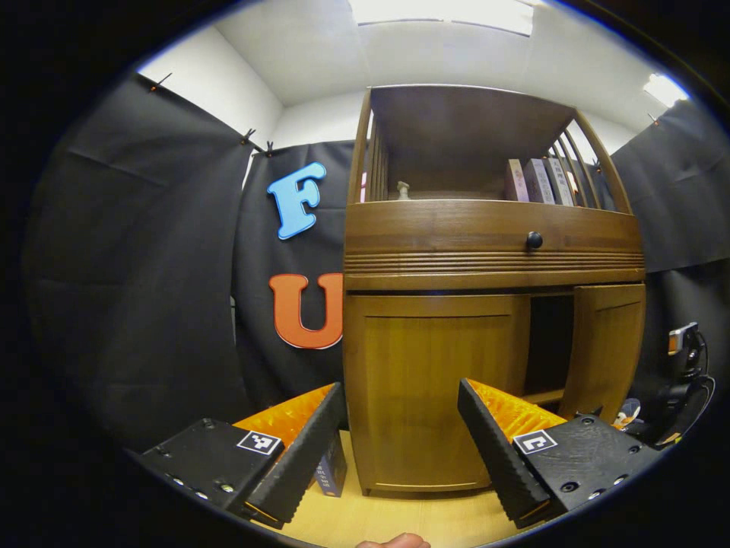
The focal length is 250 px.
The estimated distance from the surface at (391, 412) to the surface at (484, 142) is 77.0 centimetres.
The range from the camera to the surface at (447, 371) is 28.3 centimetres.
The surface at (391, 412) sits 29.4 centimetres from the camera.
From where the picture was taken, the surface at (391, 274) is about 30.1 centimetres away.
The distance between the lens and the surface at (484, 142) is 54.7 centimetres.
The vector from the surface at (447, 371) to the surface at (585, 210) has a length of 34.8 centimetres.
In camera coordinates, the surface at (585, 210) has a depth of 24.6 centimetres.
